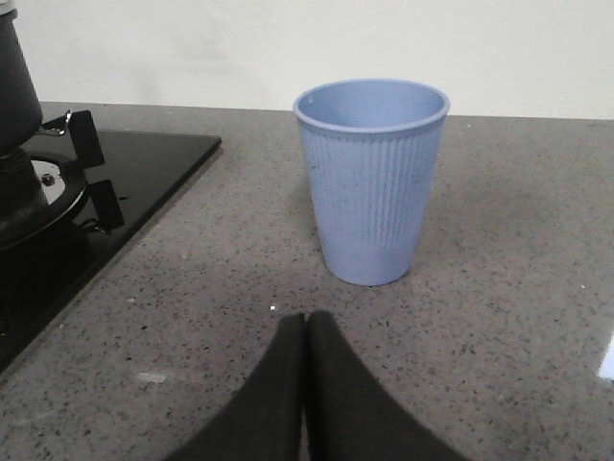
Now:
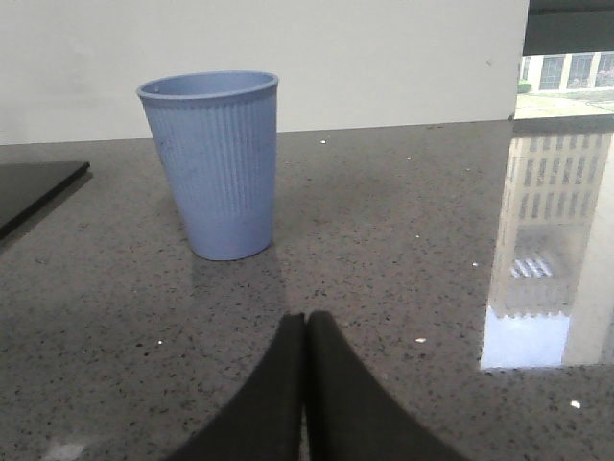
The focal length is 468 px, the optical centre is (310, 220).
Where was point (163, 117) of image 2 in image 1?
[321, 144]
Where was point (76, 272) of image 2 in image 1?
[215, 275]
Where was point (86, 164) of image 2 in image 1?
[218, 141]
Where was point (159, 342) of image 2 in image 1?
hidden
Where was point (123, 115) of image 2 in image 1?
[254, 86]
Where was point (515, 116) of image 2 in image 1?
out of view
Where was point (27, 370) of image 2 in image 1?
[175, 390]
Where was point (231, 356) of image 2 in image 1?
hidden
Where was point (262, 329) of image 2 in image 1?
[404, 388]
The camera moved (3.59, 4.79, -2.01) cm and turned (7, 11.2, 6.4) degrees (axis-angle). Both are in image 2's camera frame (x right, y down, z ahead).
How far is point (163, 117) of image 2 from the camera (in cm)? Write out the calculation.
Same point in image 1: (321, 144)
Lens distortion: small
Corrected for the turn = (321, 144) rotated by (-7, -11.2, -6.4) degrees = (224, 206)
Parallax in y = 206 - 117 = 89 px
Pixels from centre = 206 - 220 = -14 px
Depth = (focal length * move down - pixels from centre * move ahead) / parallax = (468 * 4.79 - (-14) * (-2.01)) / 89 = (2241.72 - 28.14) / 89 = 2213.58 / 89 = 24.9 cm
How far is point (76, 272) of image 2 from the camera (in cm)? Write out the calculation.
Same point in image 1: (215, 275)
Lens distortion: small
Corrected for the turn = (215, 275) rotated by (-7, -11.2, -6.4) degrees = (122, 356)
Parallax in y = 356 - 272 = 84 px
Pixels from centre = 356 - 220 = 136 px
Depth = (focal length * move down - pixels from centre * move ahead) / parallax = (468 * 4.79 - 136 * (-2.01)) / 84 = (2241.72 - (-273.36)) / 84 = 2515.08 / 84 = 29.9 cm
